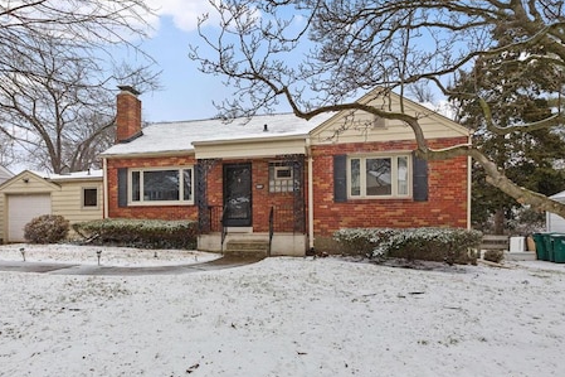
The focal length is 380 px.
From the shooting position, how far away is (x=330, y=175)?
11.5 m

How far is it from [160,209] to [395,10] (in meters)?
9.27

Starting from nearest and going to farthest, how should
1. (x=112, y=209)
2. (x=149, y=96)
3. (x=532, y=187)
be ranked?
(x=149, y=96), (x=112, y=209), (x=532, y=187)

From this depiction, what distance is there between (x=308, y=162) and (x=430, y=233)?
3913mm

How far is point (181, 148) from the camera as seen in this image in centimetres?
1275

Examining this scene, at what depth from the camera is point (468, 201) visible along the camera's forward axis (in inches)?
434

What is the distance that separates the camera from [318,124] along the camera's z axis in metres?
12.3

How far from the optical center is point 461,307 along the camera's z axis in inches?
222

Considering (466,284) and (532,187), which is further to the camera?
(532,187)

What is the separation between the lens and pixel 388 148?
36.9 ft

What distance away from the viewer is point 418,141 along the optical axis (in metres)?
5.91

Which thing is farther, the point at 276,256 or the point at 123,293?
the point at 276,256

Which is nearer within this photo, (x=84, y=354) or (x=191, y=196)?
(x=84, y=354)

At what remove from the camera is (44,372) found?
2.88 metres

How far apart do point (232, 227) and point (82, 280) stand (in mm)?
6199

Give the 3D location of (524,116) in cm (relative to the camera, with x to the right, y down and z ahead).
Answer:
(985, -287, 1723)

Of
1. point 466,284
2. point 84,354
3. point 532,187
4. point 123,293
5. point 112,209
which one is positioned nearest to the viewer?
point 84,354

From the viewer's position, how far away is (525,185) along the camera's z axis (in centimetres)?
1733

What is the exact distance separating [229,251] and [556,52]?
27.8 feet

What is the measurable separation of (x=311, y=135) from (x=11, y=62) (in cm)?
917

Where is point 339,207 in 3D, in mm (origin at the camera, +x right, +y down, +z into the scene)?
(1609, 583, 11434)

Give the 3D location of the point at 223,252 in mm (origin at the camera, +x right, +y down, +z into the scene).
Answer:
(-1795, 1938, 11259)

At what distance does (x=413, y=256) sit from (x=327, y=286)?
441 cm
